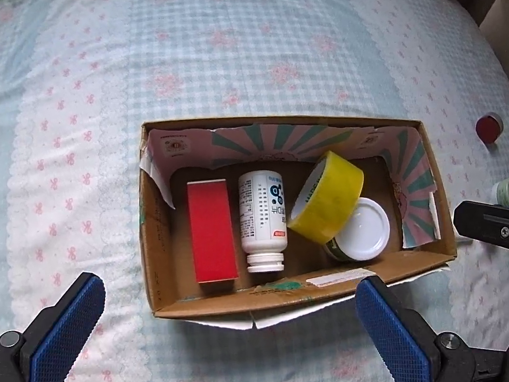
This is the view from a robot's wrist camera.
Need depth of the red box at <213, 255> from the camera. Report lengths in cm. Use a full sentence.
In this image, the depth of the red box at <213, 255> is roughly 29.1 centimetres.
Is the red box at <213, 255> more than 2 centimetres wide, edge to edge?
yep
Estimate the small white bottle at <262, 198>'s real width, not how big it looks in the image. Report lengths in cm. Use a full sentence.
The breadth of the small white bottle at <262, 198> is about 4.7 centimetres.
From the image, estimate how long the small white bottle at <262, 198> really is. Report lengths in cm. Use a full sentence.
A ruler laid along the small white bottle at <262, 198> would read about 10.5 centimetres.
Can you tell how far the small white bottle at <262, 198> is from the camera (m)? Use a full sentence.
Along the camera's viewing axis, the small white bottle at <262, 198> is 0.307 metres out.
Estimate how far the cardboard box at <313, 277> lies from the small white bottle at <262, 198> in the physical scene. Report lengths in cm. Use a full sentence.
Measured in 3D, the distance from the small white bottle at <262, 198> to the cardboard box at <313, 277> is 9.8 centimetres.
